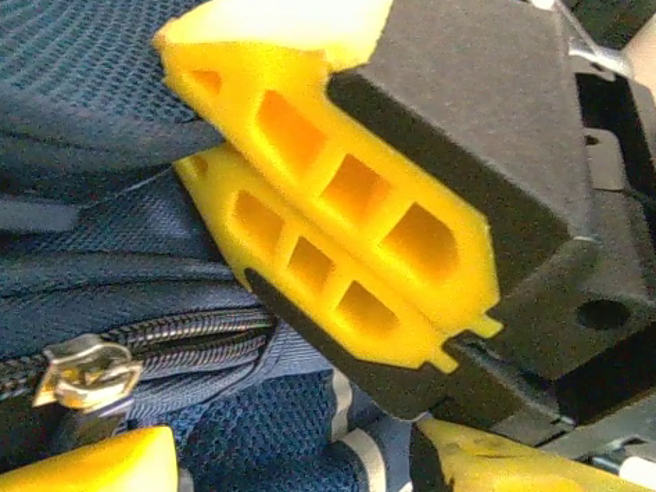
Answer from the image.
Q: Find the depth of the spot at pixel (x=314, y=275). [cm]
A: 8.6 cm
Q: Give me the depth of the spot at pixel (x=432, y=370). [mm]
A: 83 mm
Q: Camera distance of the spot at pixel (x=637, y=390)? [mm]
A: 69 mm
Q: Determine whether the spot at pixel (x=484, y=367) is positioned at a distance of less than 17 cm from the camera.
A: yes
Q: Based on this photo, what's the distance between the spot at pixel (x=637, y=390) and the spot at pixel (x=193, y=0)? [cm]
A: 8.9 cm
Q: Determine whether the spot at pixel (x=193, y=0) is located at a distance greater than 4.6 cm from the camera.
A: yes
